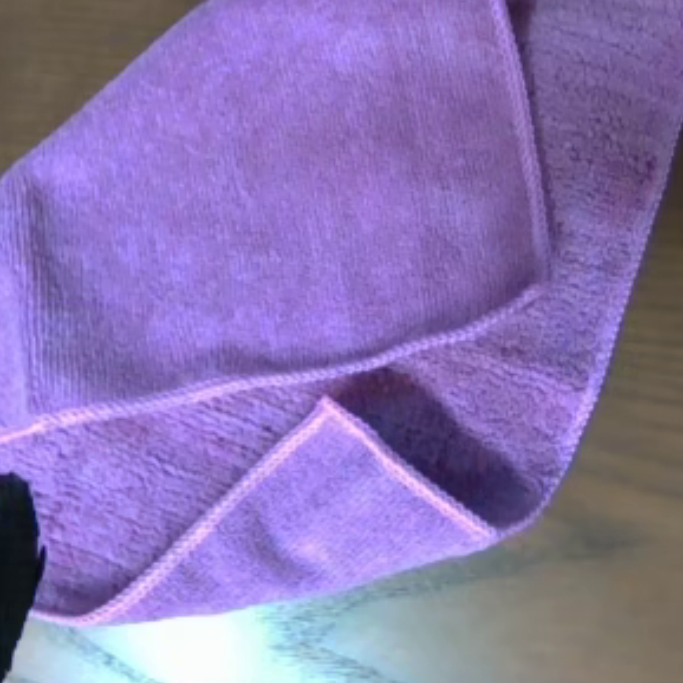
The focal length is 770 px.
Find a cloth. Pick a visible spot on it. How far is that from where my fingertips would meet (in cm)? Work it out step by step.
Where the fingertips would meet: at (402, 550), depth ≈ 9.5 cm
Cloth: at (256, 322), depth ≈ 24.5 cm
Ahead = object depth - fingertip depth = 24.5 - 9.5 = 15.0 cm
Right of the fingertips ≈ -4.7 cm
Down from the fingertips ≈ -1.8 cm
Straight-line distance = √(ahead² + right² + down²) = √(15.0² + (-4.7)² + (-1.8)²) = 15.8 cm
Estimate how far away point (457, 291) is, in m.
0.24
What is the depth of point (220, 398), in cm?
24.7
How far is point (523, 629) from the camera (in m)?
0.24
